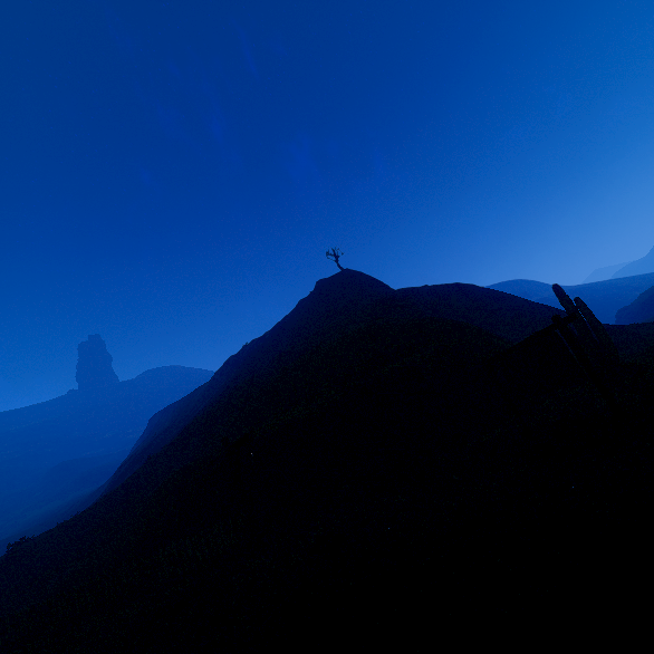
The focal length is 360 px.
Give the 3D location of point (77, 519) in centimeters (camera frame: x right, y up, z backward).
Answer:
(-1731, -1337, -2488)

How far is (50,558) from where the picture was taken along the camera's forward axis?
2060 centimetres

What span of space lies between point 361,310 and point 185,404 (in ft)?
145

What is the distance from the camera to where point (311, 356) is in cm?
1946

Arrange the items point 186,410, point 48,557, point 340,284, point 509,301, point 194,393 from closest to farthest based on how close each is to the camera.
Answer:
point 48,557 → point 509,301 → point 340,284 → point 186,410 → point 194,393

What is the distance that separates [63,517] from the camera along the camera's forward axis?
2360 inches

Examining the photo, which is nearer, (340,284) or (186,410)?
(340,284)

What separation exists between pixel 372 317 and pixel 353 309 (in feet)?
26.2

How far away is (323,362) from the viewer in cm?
1836

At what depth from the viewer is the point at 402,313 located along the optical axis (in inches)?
983

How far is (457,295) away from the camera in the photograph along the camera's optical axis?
3475cm

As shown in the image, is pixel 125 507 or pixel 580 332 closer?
pixel 580 332

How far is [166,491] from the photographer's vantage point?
16.0 m

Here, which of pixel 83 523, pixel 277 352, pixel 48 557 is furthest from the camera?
pixel 277 352

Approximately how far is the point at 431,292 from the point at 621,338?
48.9 feet

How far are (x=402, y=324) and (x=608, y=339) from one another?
28.7 feet

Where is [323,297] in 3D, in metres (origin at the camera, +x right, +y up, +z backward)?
(-0.44, 3.60, -43.50)

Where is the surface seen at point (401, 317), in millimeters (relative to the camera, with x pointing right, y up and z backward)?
(4734, 605, -22635)

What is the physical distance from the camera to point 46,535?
24.1 meters

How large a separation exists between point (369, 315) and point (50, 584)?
78.6 ft

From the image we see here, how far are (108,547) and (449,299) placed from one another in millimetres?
30967

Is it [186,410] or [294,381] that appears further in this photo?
[186,410]

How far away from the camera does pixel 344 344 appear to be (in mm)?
18839
